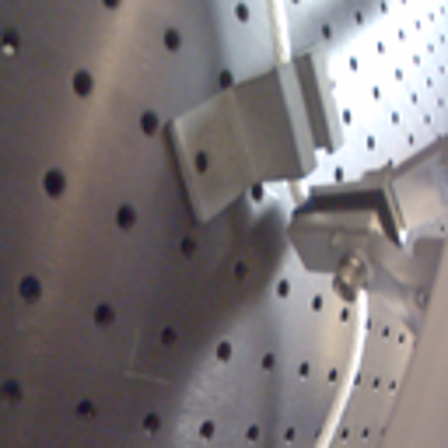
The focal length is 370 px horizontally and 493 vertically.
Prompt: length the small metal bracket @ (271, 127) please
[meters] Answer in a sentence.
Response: End to end, the small metal bracket @ (271, 127) spans about 0.056 m.

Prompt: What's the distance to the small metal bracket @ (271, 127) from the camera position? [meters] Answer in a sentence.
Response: In this image, the depth of the small metal bracket @ (271, 127) is roughly 0.126 m.

